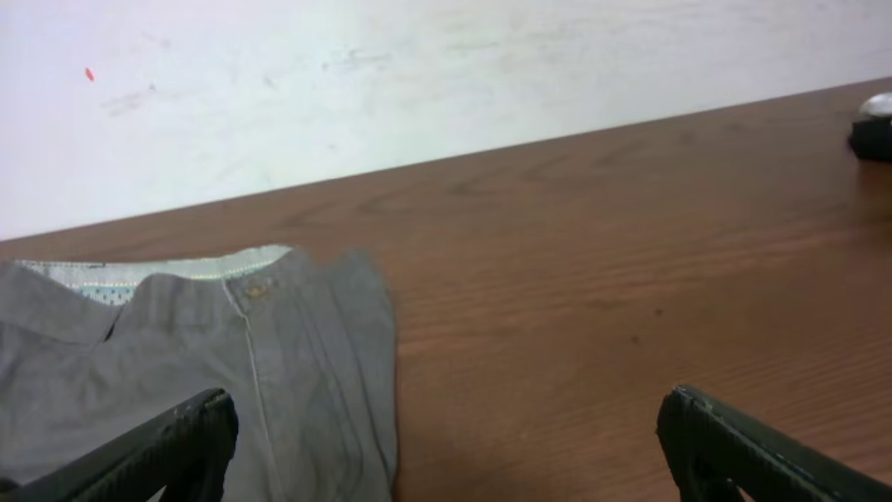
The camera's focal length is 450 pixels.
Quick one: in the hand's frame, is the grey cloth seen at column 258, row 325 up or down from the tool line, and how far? 10.3 cm down
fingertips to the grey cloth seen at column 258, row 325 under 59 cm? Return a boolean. true
